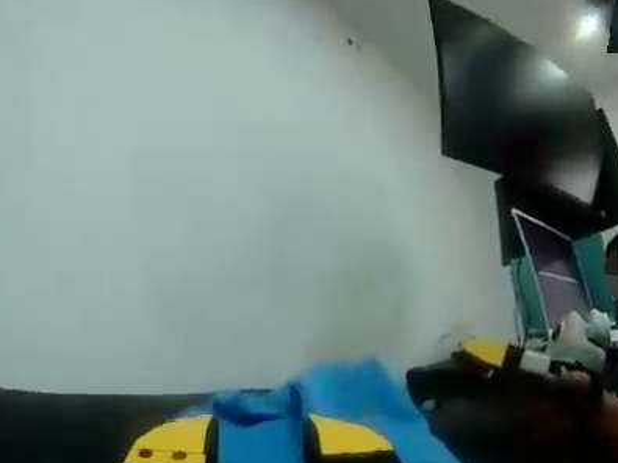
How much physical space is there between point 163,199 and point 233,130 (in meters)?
0.28

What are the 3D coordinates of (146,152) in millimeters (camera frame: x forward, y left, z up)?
(629, 338, 177)

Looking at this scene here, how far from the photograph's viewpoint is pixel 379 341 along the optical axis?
106.6cm

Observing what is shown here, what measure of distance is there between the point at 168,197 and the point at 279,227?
0.995ft

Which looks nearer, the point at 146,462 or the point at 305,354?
the point at 146,462

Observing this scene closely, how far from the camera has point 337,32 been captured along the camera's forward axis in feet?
4.63

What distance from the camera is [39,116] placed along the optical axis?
1.526 feet

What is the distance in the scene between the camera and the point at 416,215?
144.8cm

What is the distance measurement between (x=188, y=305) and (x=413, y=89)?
1.90 m

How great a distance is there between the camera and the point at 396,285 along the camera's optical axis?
3.952 ft

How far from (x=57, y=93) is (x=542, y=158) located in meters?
1.01

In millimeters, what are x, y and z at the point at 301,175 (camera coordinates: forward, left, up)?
(952, 21, 161)

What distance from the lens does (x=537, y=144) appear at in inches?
22.05

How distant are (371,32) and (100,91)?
5.087 feet

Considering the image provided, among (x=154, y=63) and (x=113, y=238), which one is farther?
(x=154, y=63)

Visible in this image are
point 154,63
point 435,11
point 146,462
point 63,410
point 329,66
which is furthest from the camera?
point 329,66

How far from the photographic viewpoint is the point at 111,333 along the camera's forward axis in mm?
500

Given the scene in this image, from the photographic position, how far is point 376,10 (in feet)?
4.81

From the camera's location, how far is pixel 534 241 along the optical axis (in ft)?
1.71

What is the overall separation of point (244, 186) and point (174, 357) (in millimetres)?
433

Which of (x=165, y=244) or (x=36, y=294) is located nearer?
(x=36, y=294)

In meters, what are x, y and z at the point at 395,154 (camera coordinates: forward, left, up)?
(1.425, -0.388, 0.350)

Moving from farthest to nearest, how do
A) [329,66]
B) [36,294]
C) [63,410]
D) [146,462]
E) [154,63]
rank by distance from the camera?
[329,66] → [154,63] → [36,294] → [63,410] → [146,462]
